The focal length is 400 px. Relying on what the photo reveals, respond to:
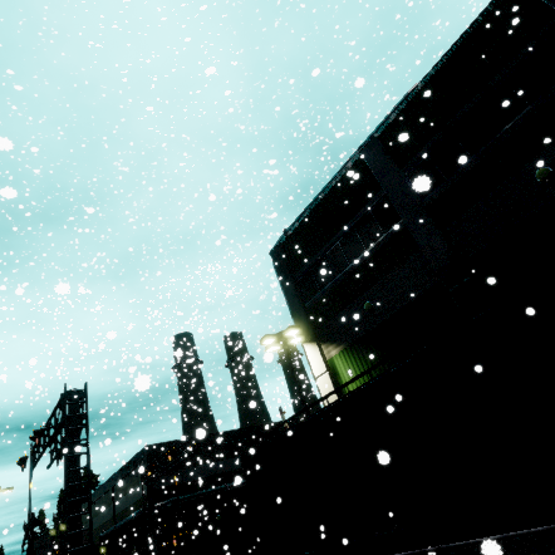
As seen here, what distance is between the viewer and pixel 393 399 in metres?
10.8

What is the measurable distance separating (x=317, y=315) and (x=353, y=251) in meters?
3.80

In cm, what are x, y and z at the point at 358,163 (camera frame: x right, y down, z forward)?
(376, -541, 1869)

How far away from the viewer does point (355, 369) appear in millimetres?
18414

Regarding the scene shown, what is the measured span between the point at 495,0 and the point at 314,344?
51.6 feet

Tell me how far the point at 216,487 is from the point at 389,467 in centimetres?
3087

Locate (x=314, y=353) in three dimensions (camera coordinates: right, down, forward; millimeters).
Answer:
(1721, 3576, 20194)

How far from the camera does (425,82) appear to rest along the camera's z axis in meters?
16.0

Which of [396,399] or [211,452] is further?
[211,452]

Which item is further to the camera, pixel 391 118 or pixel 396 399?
pixel 391 118

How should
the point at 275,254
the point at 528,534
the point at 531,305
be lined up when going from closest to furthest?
the point at 528,534
the point at 531,305
the point at 275,254

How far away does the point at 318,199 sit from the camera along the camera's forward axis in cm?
2044

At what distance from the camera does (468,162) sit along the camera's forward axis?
47.9 feet

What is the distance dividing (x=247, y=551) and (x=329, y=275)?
29.4 metres

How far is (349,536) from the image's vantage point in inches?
462

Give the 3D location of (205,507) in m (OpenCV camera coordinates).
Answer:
(-6.45, 19.80, 37.11)

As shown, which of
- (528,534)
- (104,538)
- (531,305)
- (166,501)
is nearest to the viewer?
(528,534)

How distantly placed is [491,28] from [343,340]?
1365cm

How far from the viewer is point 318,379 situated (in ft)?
65.4

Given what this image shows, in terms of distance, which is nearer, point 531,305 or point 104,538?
point 531,305

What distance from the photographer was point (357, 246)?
61.5 feet

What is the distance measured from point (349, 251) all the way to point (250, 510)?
30644 millimetres

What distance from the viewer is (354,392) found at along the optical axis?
11529 mm
